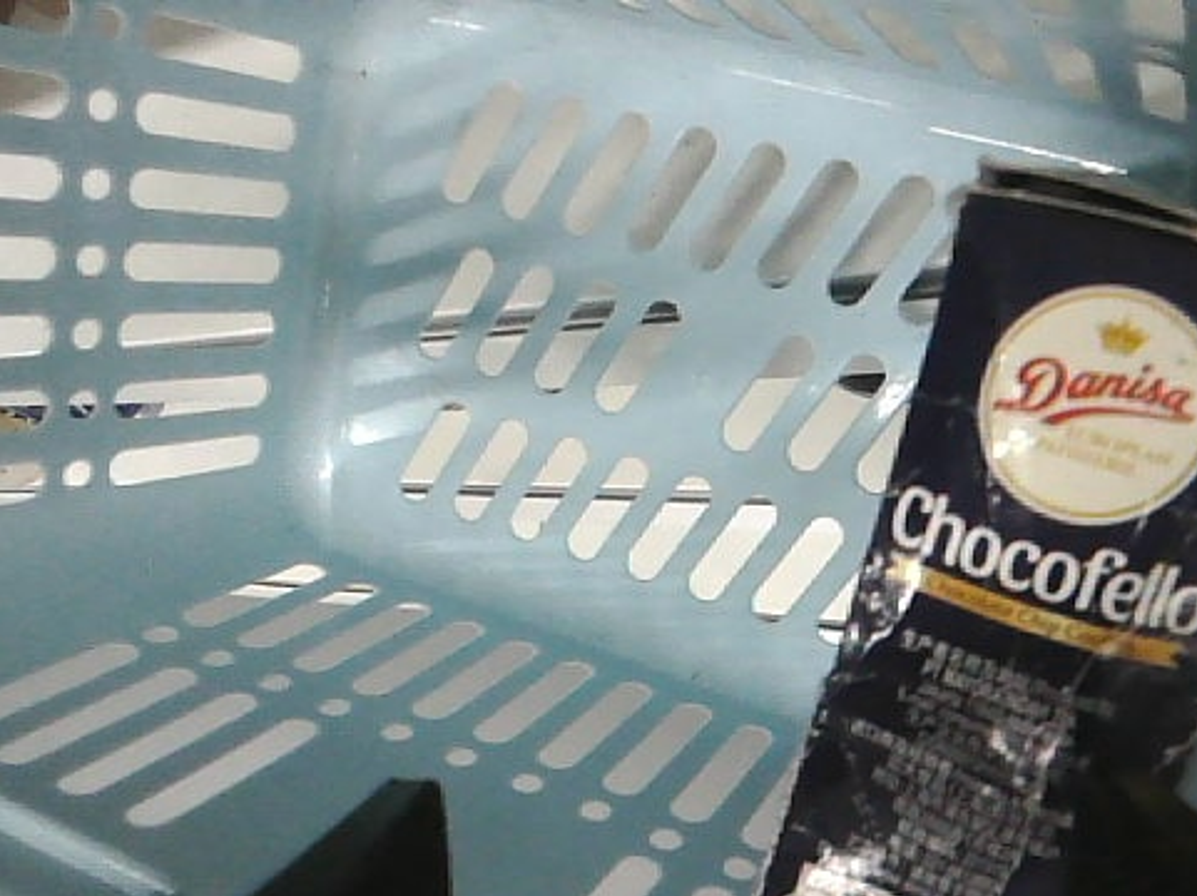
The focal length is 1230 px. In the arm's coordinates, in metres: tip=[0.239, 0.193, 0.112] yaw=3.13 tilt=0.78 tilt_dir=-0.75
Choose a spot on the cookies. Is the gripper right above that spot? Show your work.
Cookies: pixel (1051, 723)
Going straight down, the gripper lands at: (858, 846)
Offset right in the image: about 0.022 m
Offset up in the image: about 0.014 m
Image right, in the arm's axes = (cos(yaw), sin(yaw)) = (cos(3.13), sin(3.13)) = (-1.000, 0.012)
Image up, in the arm's axes = (-sin(yaw), cos(yaw)) = (-0.012, -1.000)
Move = offset right * image right + offset up * image up = 0.022 * (-1.000, 0.012) + 0.014 * (-0.012, -1.000) = (-0.022, -0.014) m
Goal = tip + move = (0.239, 0.193) + (-0.022, -0.014) = (0.217, 0.179) m
Length of the move = sqrt((-0.022)^2 + (-0.014)^2) = 0.026 m
Lined up (within 0.02 m)? 0.026 >= 0.02, so no
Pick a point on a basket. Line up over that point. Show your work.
Basket: pixel (332, 625)
Going straight down, the gripper lands at: (858, 846)
Offset right in the image: about -0.194 m
Offset up in the image: about 0.034 m
Image right, in the arm's axes = (cos(yaw), sin(yaw)) = (cos(3.13), sin(3.13)) = (-1.000, 0.012)
Image up, in the arm's axes = (-sin(yaw), cos(yaw)) = (-0.012, -1.000)
Move = offset right * image right + offset up * image up = -0.194 * (-1.000, 0.012) + 0.034 * (-0.012, -1.000) = (0.194, -0.036) m
Goal = tip + move = (0.239, 0.193) + (0.194, -0.036) = (0.433, 0.157) m
Length of the move = sqrt(0.194^2 + (-0.036)^2) = 0.197 m
Already lined up (within 0.02 m)? 0.197 >= 0.02, so no
